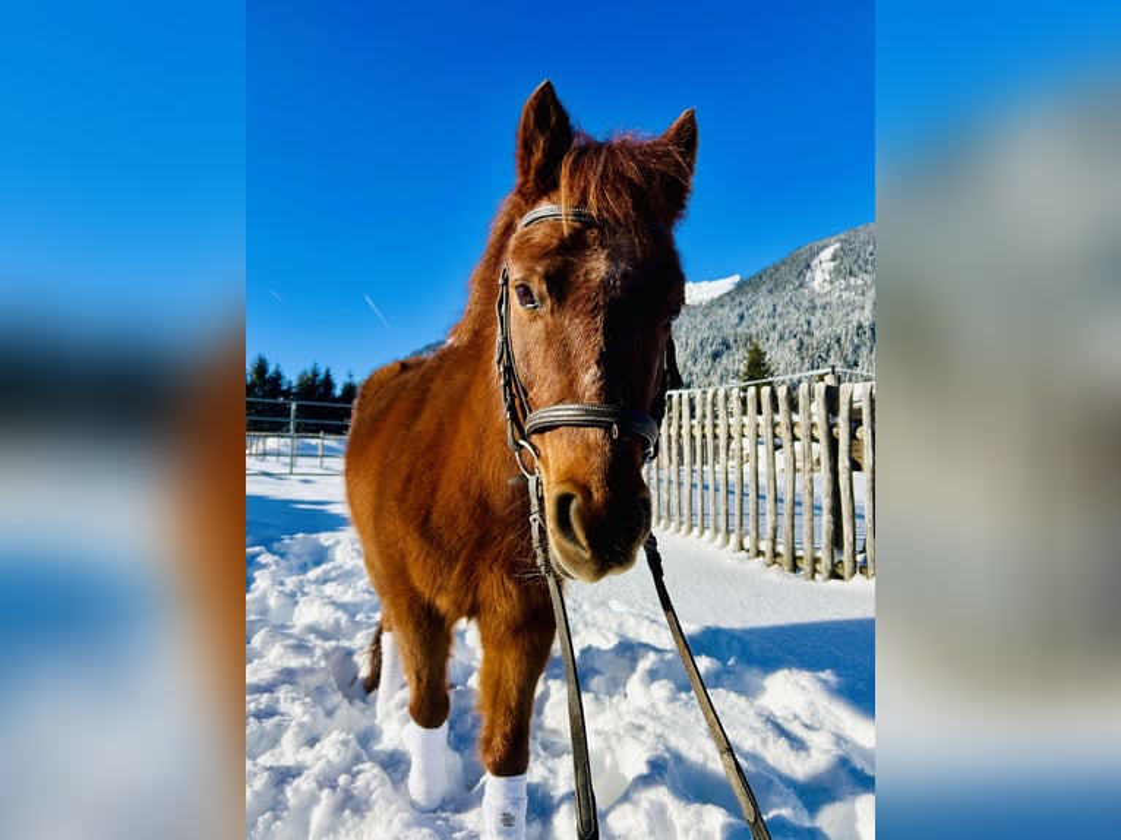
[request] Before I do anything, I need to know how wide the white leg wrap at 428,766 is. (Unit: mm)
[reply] about 90 millimetres
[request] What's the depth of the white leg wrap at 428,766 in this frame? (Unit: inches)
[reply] about 60 inches
